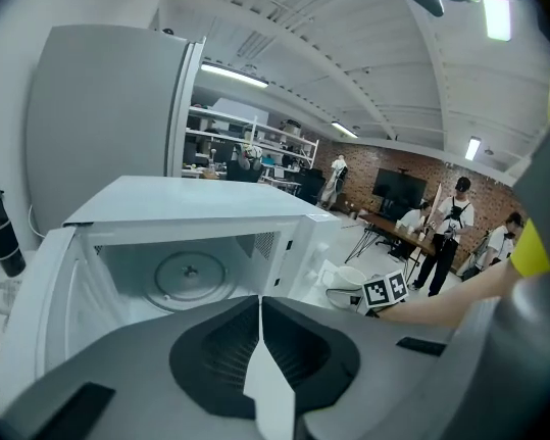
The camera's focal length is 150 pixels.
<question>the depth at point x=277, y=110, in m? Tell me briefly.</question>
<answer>3.56 metres.</answer>
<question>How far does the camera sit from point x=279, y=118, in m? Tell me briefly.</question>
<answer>Roughly 4.11 metres.</answer>
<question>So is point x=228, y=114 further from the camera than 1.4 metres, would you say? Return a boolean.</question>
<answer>true</answer>
